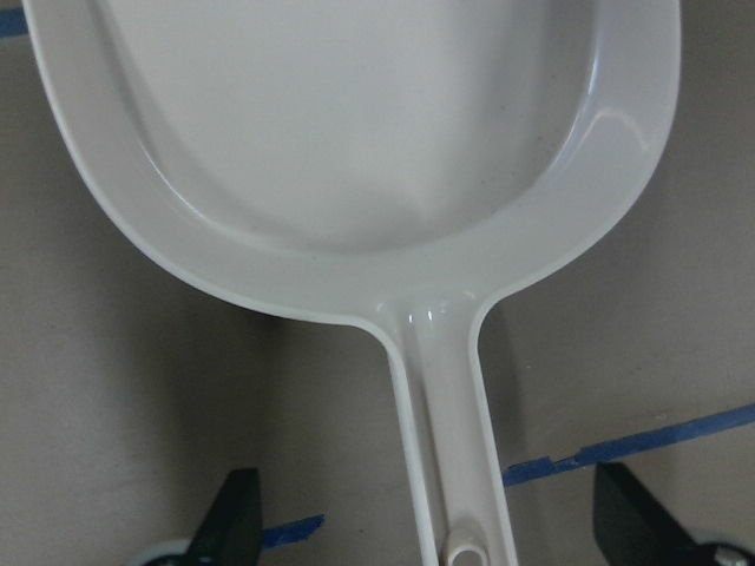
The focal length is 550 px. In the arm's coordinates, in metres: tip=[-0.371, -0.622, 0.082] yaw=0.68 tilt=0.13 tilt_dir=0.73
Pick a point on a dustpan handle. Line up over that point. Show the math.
Dustpan handle: at (454, 472)
Spot straight below the gripper: (412, 455)
Gap right in the image ~ 0.014 m
Gap up in the image ~ -0.006 m
Image right, in the arm's axes = (cos(yaw), sin(yaw)) = (cos(0.68), sin(0.68)) = (0.778, 0.629)
Image up, in the arm's axes = (-sin(yaw), cos(yaw)) = (-0.629, 0.778)
Move = gap right * image right + gap up * image up = 0.014 * (0.778, 0.629) + (-0.006) * (-0.629, 0.778) = (0.015, 0.004) m
Target = tip + move = (-0.371, -0.622) + (0.015, 0.004) = (-0.356, -0.618) m
Distance to move = sqrt(0.015**2 + 0.004**2) = 0.016 m
Lined up already (within 0.02 m)? 0.016 < 0.02, so yes
